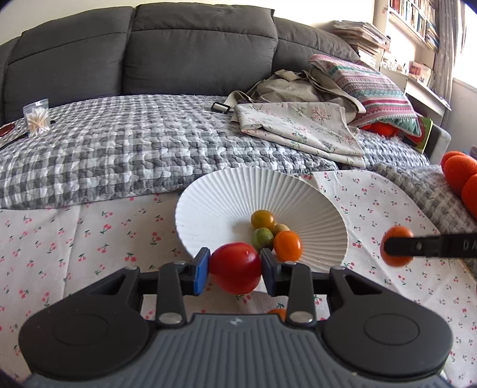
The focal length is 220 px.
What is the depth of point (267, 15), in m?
0.720
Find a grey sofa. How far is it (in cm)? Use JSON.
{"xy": [178, 44], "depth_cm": 64.2}
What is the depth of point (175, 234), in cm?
27.5
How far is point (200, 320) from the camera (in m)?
0.062
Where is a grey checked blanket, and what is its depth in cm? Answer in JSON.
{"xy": [119, 149], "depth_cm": 32.3}
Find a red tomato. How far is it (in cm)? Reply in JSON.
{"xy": [235, 267], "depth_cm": 12.9}
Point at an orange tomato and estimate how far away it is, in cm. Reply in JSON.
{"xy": [287, 246], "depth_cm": 23.7}
